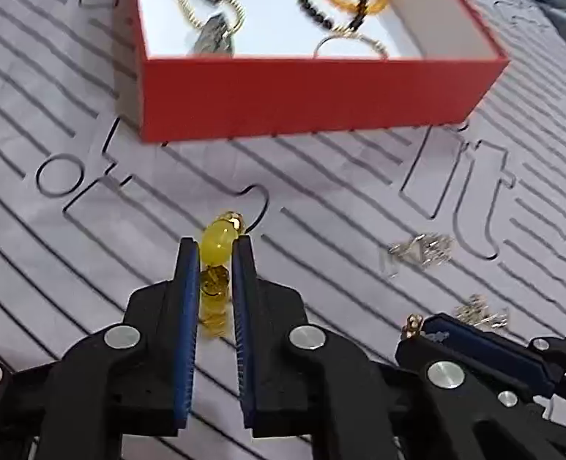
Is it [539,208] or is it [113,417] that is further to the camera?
[539,208]

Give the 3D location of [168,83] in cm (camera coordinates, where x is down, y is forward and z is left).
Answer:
(-6.7, 19.4, 5.2)

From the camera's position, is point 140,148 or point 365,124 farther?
point 365,124

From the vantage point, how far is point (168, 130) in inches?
9.01

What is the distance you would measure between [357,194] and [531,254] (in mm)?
138

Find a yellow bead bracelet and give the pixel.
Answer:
(218,244)

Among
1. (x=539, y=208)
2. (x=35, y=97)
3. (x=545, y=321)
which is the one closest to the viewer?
(x=35, y=97)

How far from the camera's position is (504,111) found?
1.088ft

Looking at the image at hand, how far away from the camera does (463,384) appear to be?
0.074 meters

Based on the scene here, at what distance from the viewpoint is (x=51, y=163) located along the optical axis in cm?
21.4

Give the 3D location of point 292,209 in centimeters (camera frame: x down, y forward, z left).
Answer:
(-1.1, 24.5, -0.5)

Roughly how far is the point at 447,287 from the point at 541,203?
0.118 meters

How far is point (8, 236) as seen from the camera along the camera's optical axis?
0.630 ft

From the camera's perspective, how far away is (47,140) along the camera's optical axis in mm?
218

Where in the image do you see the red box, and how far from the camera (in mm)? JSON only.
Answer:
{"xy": [324, 89], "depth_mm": 227}

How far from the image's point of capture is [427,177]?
27.9cm

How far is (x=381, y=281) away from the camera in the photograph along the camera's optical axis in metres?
0.243

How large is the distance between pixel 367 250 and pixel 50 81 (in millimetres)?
211

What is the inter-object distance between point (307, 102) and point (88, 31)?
15.5cm
